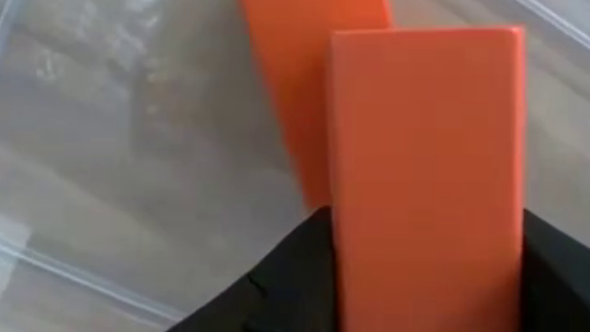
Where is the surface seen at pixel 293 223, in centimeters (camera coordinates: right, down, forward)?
(0.0, 1.5, 14.9)

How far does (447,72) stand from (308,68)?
36 millimetres

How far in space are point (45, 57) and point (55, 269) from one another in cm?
5.7

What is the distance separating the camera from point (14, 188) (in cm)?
14.6

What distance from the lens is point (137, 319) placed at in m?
0.160

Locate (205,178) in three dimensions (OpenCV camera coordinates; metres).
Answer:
(-0.023, 0.003, 0.145)

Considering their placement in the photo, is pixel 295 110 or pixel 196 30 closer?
pixel 295 110

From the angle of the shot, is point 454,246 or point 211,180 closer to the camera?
point 454,246

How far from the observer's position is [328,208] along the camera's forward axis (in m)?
0.106

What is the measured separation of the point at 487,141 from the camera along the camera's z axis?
0.251 feet

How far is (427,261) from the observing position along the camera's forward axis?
0.081 m

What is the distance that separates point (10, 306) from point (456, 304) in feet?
0.417

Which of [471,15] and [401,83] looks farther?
[471,15]

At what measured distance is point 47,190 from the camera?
5.76 inches

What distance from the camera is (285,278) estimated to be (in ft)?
0.250

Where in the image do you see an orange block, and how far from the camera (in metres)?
(426, 168), 0.078 metres

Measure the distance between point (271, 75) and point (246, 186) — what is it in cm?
4.5

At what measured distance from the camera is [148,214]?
0.488 feet
